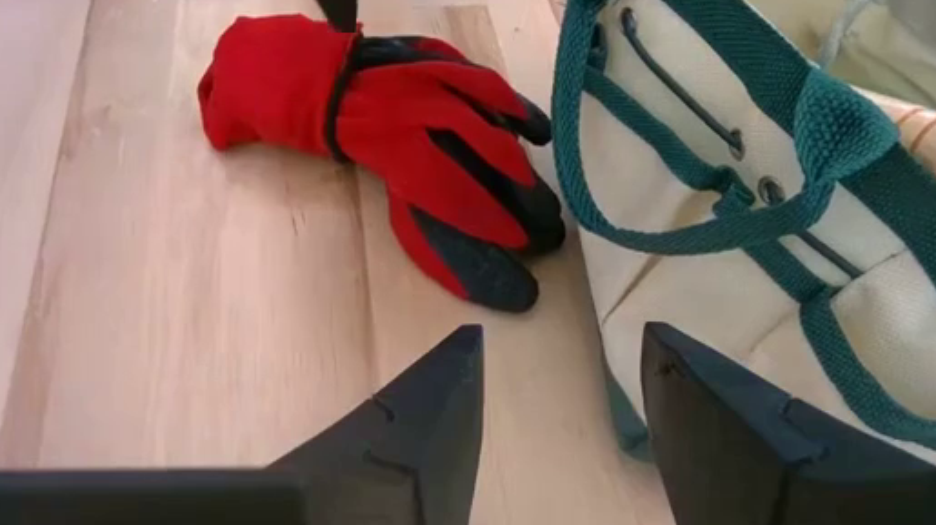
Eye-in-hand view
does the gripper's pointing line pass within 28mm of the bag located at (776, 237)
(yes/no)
no
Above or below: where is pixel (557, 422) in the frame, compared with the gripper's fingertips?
below
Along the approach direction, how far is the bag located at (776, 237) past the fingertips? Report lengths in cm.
4.9cm
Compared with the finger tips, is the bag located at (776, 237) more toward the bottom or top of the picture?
top
